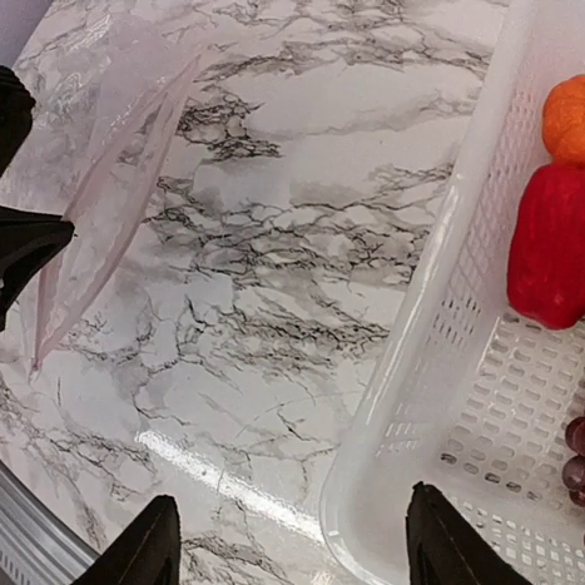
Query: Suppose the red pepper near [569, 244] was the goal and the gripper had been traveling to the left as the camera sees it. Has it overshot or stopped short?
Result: overshot
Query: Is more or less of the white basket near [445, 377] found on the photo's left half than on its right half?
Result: less
